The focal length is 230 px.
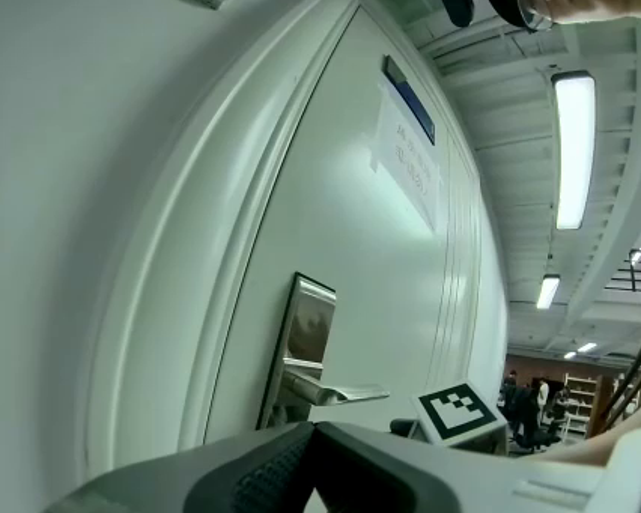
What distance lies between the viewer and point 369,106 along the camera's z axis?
1.424 feet

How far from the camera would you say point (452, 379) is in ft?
2.241

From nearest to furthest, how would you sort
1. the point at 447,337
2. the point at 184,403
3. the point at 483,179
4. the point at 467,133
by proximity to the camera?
the point at 184,403 < the point at 447,337 < the point at 467,133 < the point at 483,179

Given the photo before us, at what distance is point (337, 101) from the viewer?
36.2cm

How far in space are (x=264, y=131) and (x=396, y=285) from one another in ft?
1.109

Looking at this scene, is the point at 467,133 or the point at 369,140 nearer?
the point at 369,140

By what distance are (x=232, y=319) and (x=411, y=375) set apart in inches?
17.41

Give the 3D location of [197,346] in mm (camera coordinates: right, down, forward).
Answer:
(-108, 77, 172)

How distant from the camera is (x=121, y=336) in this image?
0.388 feet

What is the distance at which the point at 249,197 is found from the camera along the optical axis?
227 millimetres

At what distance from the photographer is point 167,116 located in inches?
6.60

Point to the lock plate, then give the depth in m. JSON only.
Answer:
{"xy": [300, 354], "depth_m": 0.246}

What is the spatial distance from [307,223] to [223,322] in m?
0.158

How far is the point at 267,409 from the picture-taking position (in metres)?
0.208

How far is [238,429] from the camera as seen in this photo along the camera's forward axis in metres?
0.189

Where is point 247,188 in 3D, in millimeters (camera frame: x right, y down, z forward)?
(-73, -71, 226)

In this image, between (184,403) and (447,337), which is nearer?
(184,403)

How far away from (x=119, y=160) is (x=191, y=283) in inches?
4.80
